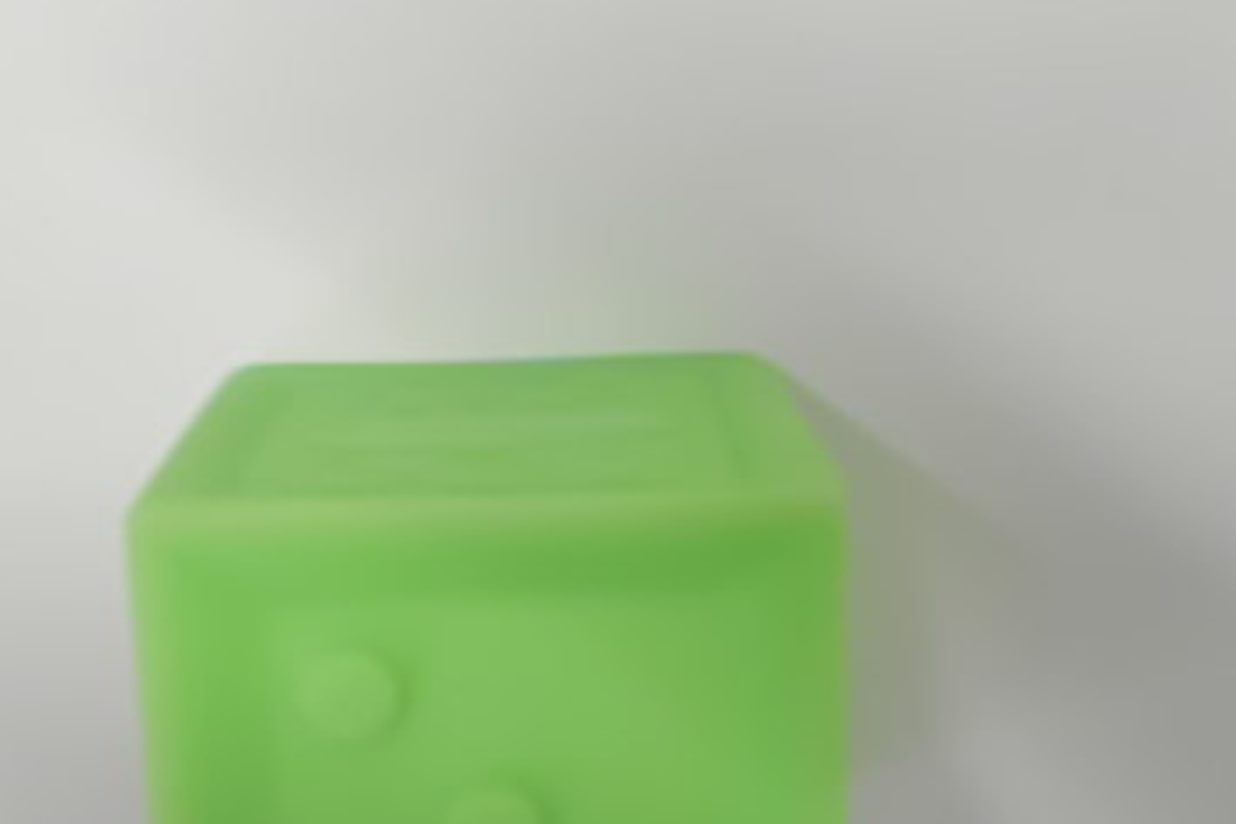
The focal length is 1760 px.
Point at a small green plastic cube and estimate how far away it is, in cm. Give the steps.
Pixel: (494, 630)
Edge pixels: (146, 757), (844, 740)
Apparent size = sqrt((844 - 146)^2 + (757 - 740)^2) = 698 px
Physical size ≈ 5.1 cm
Depth = focal length * physical size / apparent size = 1760 * 5.1 / 698 = 12.9 cm
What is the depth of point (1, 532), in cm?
17.9
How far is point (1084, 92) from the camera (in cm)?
16.8
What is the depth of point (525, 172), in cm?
16.9
